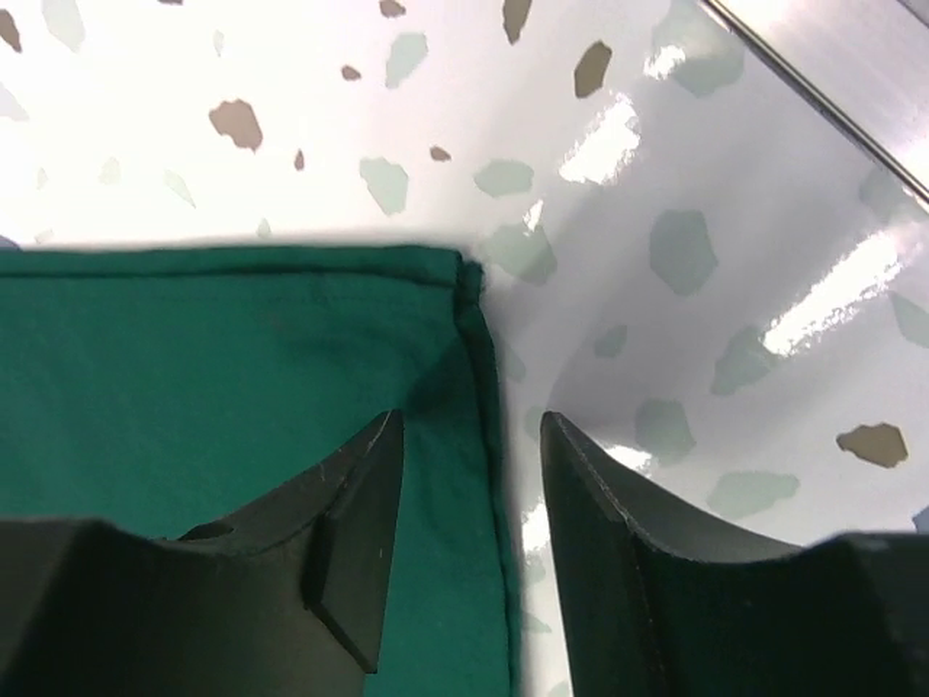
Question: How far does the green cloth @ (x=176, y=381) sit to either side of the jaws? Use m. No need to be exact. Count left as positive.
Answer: 0.10

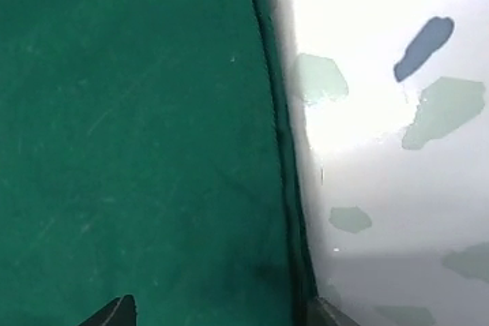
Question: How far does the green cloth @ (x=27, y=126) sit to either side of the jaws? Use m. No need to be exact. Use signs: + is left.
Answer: 0.08

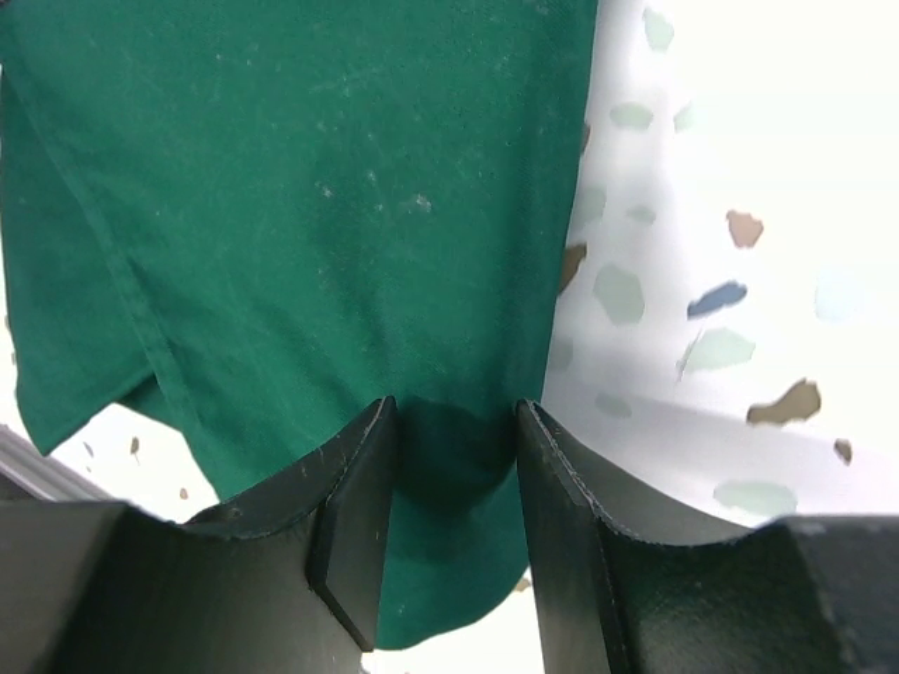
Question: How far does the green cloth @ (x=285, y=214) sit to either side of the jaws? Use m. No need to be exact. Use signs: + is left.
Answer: 0.06

